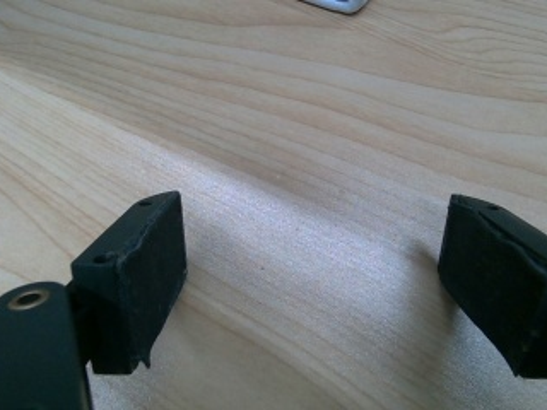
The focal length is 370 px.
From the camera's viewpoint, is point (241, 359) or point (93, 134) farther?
point (93, 134)

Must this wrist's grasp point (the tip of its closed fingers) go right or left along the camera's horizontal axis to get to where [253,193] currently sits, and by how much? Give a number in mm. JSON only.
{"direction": "left", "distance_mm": 18}

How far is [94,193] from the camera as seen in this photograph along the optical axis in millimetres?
116

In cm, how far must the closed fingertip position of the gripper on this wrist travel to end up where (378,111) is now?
5.0

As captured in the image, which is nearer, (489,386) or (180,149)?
(489,386)

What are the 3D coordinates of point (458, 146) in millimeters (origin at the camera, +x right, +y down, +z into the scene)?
(62, -20, 123)

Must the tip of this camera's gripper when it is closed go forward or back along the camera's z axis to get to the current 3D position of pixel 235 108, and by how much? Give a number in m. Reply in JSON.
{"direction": "forward", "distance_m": 0.020}

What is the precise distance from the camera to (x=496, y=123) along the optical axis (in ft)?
0.42

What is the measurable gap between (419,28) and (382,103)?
0.05 m

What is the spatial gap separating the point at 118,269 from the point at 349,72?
113 mm

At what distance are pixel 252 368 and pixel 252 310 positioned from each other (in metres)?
0.01

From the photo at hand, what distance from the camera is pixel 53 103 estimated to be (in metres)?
0.14

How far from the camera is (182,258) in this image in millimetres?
97

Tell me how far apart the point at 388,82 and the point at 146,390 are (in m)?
0.12

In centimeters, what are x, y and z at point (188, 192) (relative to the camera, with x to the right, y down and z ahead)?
(-2.6, -0.4, 11.6)

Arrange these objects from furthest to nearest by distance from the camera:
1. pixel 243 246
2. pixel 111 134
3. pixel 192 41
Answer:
pixel 192 41 > pixel 111 134 > pixel 243 246

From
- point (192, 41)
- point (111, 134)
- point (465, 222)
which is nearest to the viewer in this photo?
point (465, 222)

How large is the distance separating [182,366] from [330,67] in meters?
0.11

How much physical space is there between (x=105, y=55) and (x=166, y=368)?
0.390 ft

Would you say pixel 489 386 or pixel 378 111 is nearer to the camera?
pixel 489 386

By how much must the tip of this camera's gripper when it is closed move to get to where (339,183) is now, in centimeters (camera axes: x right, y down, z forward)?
(0.9, -1.3, 0.5)

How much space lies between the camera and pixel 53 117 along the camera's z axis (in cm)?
13.1

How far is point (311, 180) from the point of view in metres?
0.12

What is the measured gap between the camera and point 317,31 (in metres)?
0.15

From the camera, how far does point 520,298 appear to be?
65 mm

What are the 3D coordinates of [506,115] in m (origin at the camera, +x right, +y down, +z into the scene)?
(0.083, -0.032, 0.129)

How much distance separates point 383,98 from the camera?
133mm
